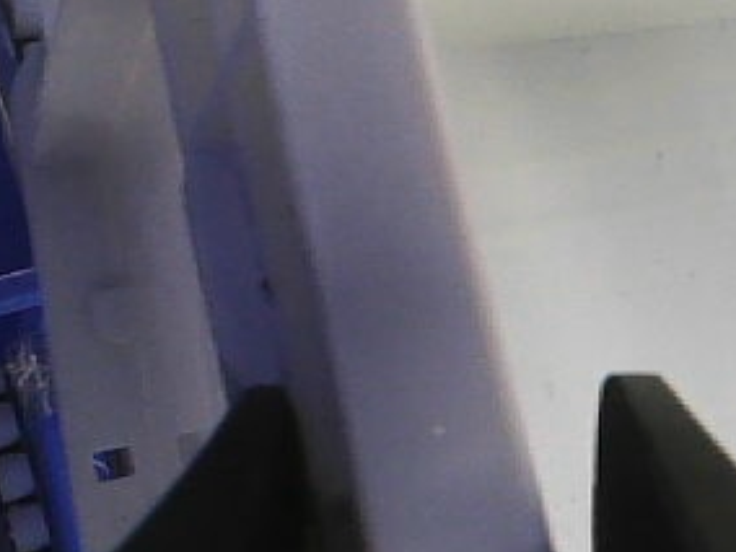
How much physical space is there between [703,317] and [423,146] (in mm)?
247

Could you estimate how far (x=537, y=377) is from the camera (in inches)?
13.00

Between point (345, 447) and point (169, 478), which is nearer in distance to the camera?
point (345, 447)

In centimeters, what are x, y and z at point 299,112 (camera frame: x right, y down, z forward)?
(-0.6, -1.3, 10.5)

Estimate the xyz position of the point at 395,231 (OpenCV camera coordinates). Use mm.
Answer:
(2, -4, 105)

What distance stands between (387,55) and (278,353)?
1.11 inches

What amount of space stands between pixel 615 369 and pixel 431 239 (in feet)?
0.755

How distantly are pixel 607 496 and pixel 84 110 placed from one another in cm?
16.3

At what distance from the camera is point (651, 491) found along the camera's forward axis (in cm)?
9.9

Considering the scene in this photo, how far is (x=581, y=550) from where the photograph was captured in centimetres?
30.0

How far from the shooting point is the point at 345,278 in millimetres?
104

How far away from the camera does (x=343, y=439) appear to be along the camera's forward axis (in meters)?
0.102

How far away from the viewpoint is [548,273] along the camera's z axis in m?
0.328

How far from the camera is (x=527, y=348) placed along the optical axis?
343 mm

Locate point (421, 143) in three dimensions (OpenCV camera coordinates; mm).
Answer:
(4, -11, 107)

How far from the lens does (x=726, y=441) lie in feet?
1.083

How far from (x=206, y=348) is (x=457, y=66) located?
0.167m

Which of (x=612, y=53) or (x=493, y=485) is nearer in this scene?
(x=493, y=485)

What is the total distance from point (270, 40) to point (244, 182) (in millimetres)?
17

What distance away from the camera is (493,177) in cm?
35.3

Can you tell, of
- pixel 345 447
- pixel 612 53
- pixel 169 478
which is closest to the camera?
pixel 345 447

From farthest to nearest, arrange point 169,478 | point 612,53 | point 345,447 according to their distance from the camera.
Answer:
1. point 612,53
2. point 169,478
3. point 345,447
